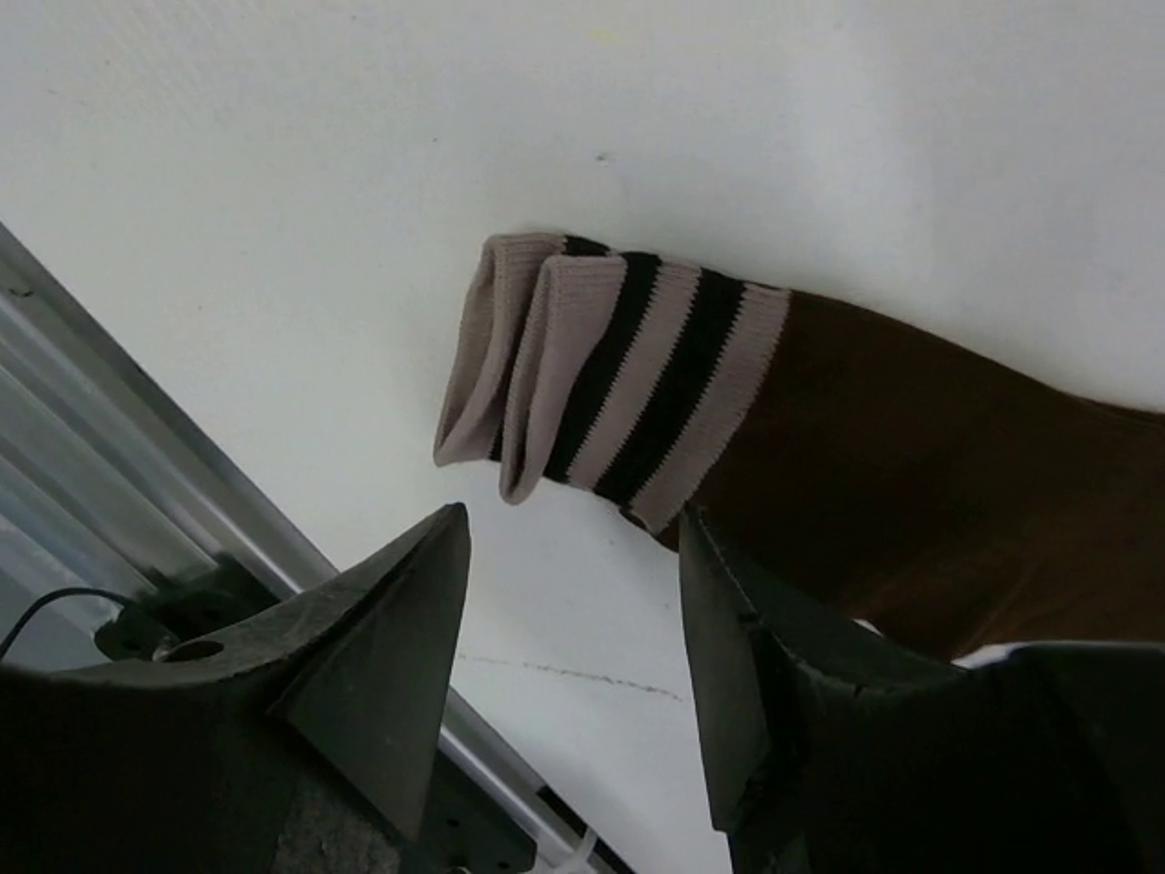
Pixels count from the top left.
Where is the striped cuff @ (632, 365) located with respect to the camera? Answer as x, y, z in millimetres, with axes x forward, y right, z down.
(171, 8, -16)
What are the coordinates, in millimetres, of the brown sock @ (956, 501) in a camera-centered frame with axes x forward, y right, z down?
(179, 90, 17)
